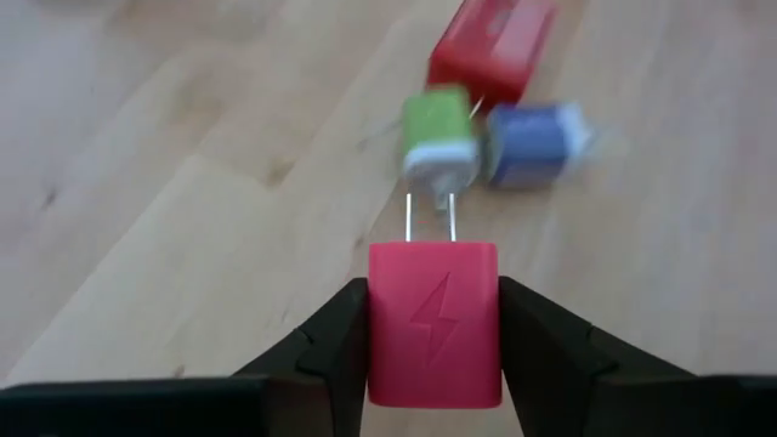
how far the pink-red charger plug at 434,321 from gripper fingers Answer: Roughly 1.9 cm.
